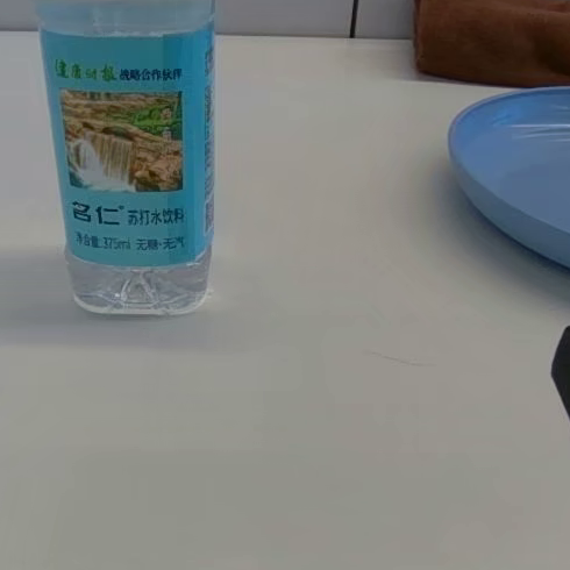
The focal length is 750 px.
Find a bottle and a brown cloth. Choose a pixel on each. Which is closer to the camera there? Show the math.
Bottle: pixel (123, 7), depth ≈ 22.5 cm
Brown cloth: pixel (517, 36), depth ≈ 50.1 cm
Depths: 22.5 < 50.1
Closer: bottle
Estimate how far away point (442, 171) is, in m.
0.411
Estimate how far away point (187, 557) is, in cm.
21.5
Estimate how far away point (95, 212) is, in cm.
27.2
